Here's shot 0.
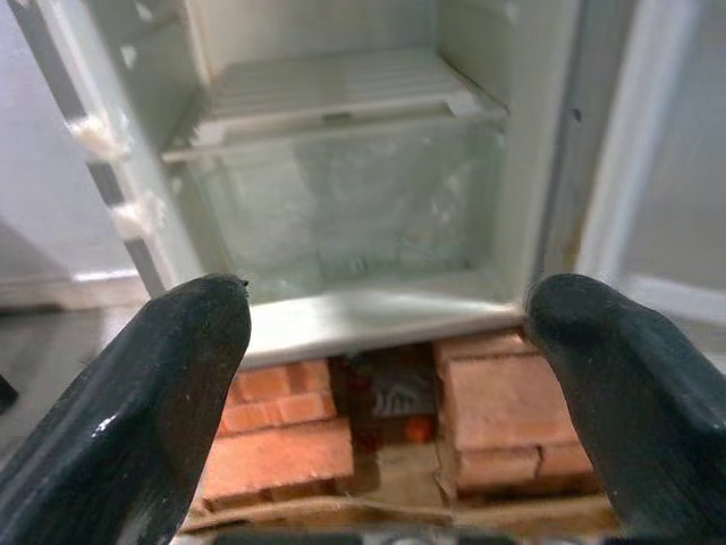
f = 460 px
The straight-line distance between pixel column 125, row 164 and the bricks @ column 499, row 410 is 47.2 cm.
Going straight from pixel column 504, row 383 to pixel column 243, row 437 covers 38.2 cm.
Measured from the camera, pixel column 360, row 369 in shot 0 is 84.3 cm away.
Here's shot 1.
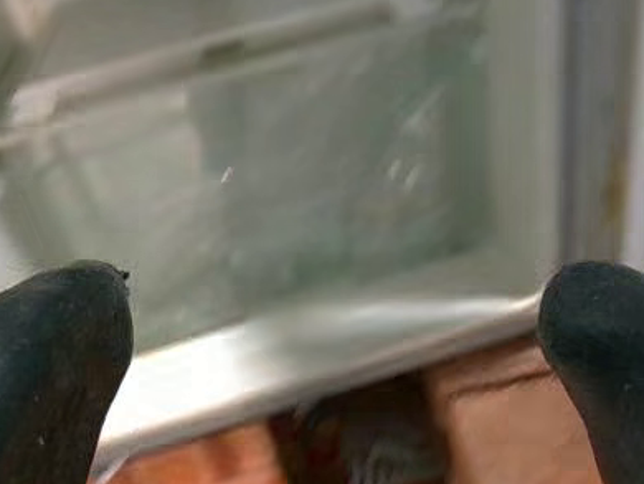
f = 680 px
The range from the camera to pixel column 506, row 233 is 58.2 cm.
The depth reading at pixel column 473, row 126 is 55.0 cm.
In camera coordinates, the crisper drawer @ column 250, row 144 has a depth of 51.4 cm.
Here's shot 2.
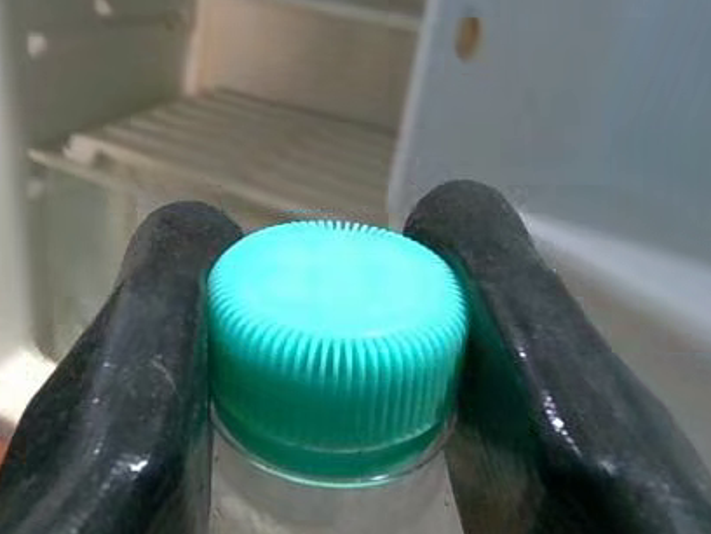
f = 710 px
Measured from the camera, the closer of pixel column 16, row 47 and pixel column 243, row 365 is pixel column 243, row 365.
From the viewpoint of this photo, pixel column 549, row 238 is 24.5 cm away.
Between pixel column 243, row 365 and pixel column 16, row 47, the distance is 58.9 cm.
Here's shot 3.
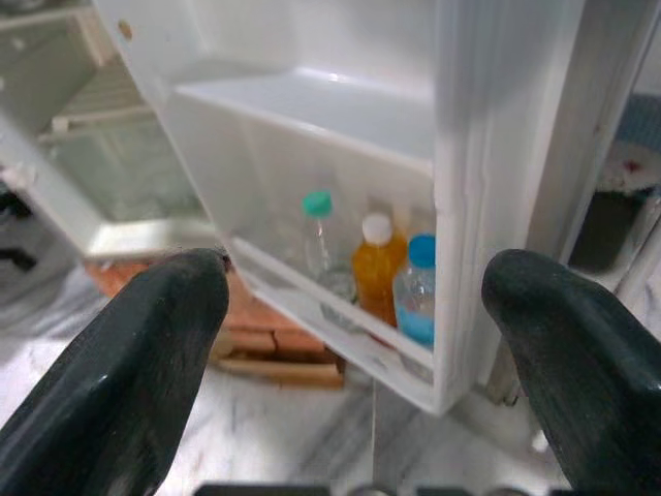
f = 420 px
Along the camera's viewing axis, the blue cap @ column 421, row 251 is 36.8 cm out.
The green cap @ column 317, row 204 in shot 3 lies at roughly 43.5 cm from the camera.
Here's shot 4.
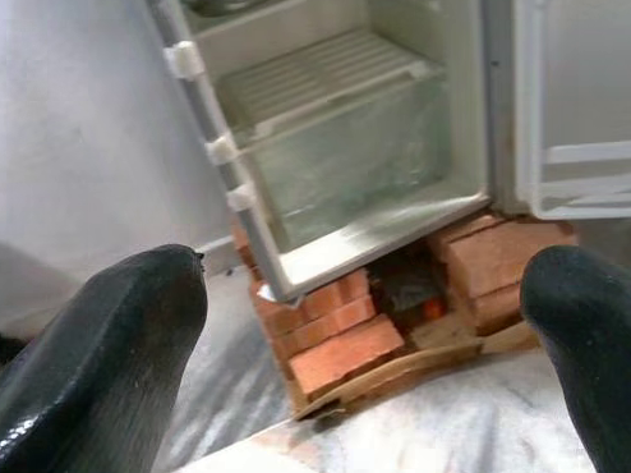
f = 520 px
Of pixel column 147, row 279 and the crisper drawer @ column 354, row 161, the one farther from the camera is the crisper drawer @ column 354, row 161.
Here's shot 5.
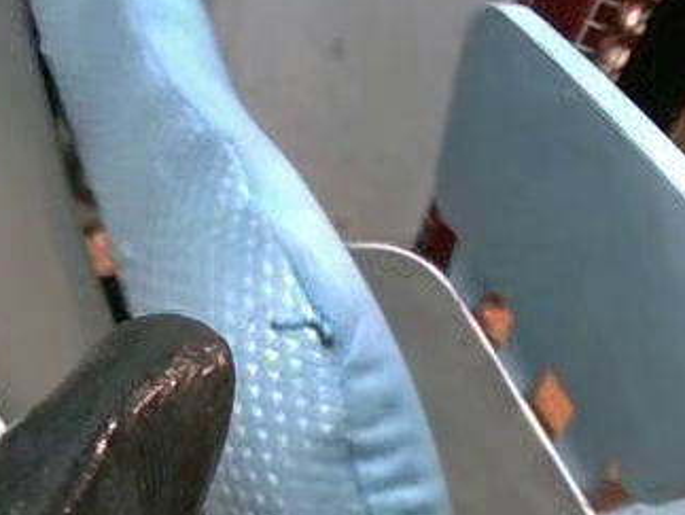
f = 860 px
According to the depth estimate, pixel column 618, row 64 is 73.5 cm from the camera.
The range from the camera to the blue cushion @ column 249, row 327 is 26.5 cm.
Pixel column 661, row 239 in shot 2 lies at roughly 25.0 cm from the camera.
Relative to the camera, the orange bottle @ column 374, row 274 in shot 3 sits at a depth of 44.5 cm.
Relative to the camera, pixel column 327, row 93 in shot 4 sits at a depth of 84.9 cm.
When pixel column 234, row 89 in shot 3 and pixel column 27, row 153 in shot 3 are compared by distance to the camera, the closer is pixel column 234, row 89 in shot 3.
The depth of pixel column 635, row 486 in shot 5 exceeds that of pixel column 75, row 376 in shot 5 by 50.5 cm.
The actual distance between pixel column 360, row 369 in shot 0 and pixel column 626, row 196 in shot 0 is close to 58.9 cm.
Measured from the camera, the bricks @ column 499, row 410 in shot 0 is 54.2 cm away.
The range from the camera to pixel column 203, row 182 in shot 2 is 57.4 cm.
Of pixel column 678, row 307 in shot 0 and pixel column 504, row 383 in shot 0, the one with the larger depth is pixel column 504, row 383 in shot 0.
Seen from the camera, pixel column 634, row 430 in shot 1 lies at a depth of 8.2 cm.
